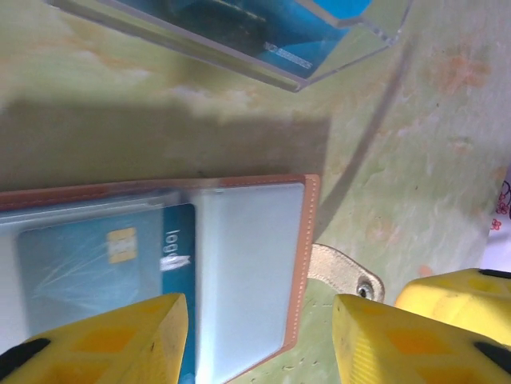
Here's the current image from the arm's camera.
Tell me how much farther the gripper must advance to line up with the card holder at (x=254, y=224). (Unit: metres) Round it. 0.04
